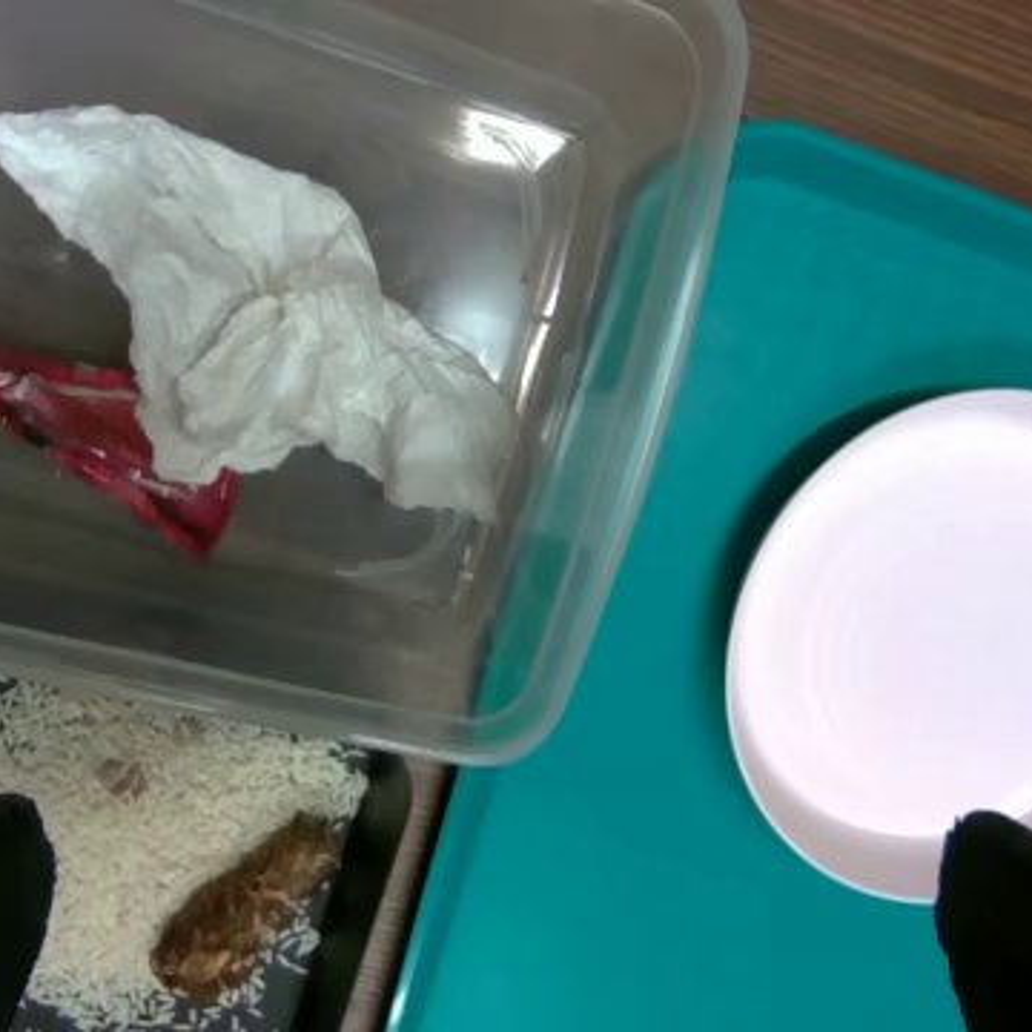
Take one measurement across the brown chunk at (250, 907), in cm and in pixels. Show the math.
True size ≈ 2.7 cm
Edges: (215, 878), (277, 929)
Size in the image = √((277 - 215)² + (929 - 878)²) = 80 px
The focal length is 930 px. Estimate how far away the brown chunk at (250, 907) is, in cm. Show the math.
Distance = focal length × true size / size in the image = 930 × 2.7 / 80 = 31.4 cm
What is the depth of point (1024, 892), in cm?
8.1
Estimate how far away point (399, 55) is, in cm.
28.5
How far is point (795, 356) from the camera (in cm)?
32.3
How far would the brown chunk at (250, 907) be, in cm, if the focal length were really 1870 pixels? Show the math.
Distance = focal length × true size / size in the image = 1870 × 2.7 / 80 = 63.1 cm
